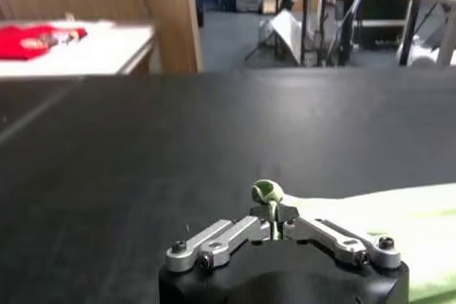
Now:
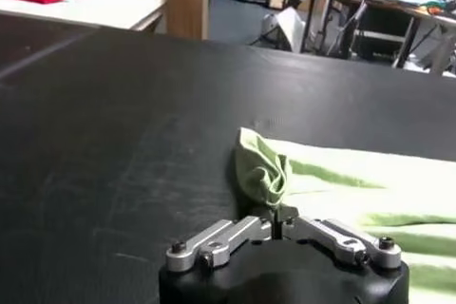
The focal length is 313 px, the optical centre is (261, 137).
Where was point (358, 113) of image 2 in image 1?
[377, 133]
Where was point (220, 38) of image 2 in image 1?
[217, 56]
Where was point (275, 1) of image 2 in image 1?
[267, 6]
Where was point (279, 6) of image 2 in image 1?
[273, 10]
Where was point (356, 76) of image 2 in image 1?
[363, 85]
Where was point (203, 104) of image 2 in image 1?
[200, 157]
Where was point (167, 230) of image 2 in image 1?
out of view
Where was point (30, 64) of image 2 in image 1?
[9, 139]
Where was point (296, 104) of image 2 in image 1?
[305, 135]
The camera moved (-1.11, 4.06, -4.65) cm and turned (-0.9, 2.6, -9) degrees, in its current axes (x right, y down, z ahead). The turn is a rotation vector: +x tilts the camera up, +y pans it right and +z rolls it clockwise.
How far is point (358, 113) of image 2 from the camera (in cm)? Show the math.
Match in image 1: (377, 133)
Lens distortion: small
Without the rotation = (377, 133) rotated by (0.9, -2.6, 9) degrees = (361, 145)
Disparity in y = 145 - 113 = 32 px
Pixels from centre = 145 - 137 = 8 px
Depth = (focal length · move down - pixels from centre · move ahead) / disparity = (313 · 4.06 - 8 · (-4.65)) / 32 = (1270.78 - (-37.2)) / 32 = 1307.98 / 32 = 40.9 cm
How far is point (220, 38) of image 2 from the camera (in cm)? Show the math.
Match in image 1: (217, 56)
Lens distortion: small
Without the rotation = (217, 56) rotated by (0.9, -2.6, 9) degrees = (216, 43)
Disparity in y = 43 - 38 = 5 px, too small to triangulate
Depth by eye ≈ 362.3 cm
